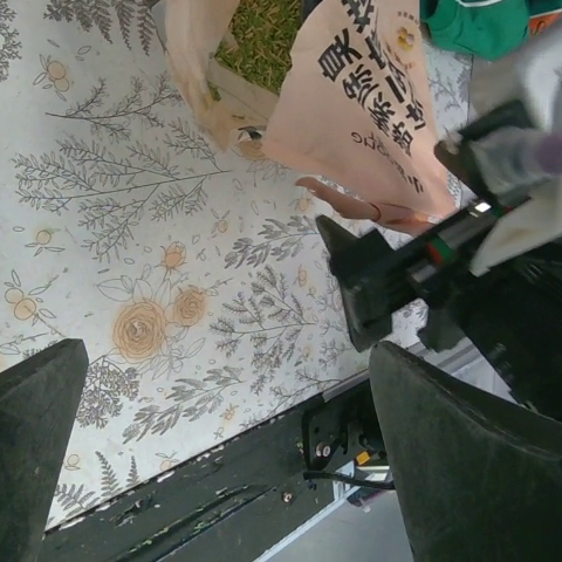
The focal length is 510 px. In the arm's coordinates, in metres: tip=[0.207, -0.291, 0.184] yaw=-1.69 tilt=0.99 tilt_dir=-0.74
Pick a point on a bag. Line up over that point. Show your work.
Bag: pixel (351, 128)
Spot straight below the gripper: (22, 290)
Offset right in the image: about 0.138 m
Offset up in the image: about 0.088 m
Image right, in the arm's axes = (cos(yaw), sin(yaw)) = (cos(-1.69), sin(-1.69)) = (-0.119, -0.993)
Image up, in the arm's axes = (-sin(yaw), cos(yaw)) = (0.993, -0.119)
Move = offset right * image right + offset up * image up = 0.138 * (-0.119, -0.993) + 0.088 * (0.993, -0.119) = (0.071, -0.148) m
Target = tip + move = (0.207, -0.291) + (0.071, -0.148) = (0.278, -0.439) m
Length of the move = sqrt(0.071^2 + (-0.148)^2) = 0.164 m
Lined up before the move (within 0.02 m)? 0.164 >= 0.02, so no
